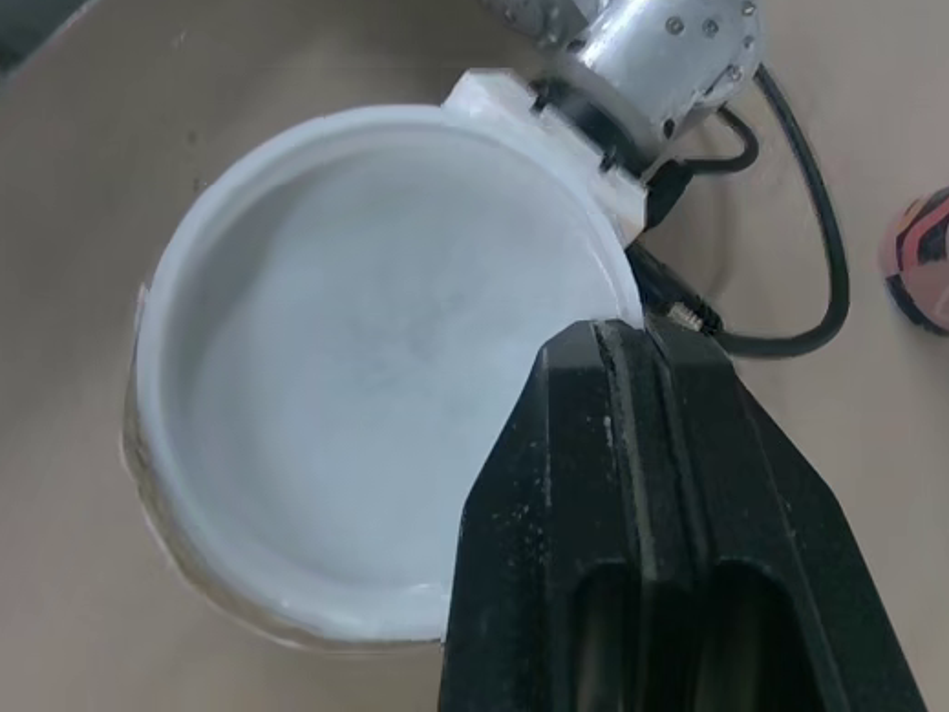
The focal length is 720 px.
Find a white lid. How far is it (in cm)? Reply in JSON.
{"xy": [357, 299], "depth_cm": 10.2}
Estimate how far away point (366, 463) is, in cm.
9.9
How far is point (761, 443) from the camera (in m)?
0.067
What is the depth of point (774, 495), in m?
0.062
